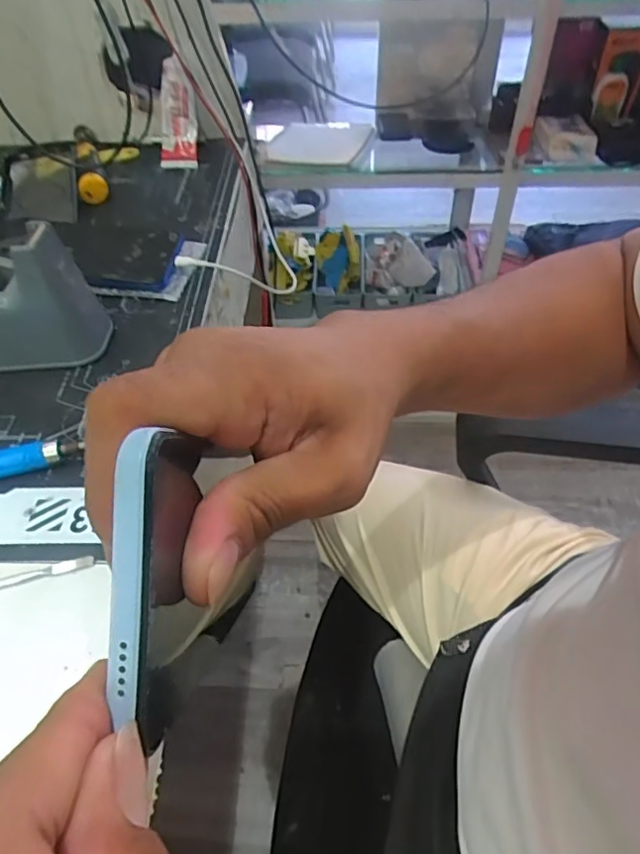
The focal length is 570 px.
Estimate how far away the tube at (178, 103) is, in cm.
65.2
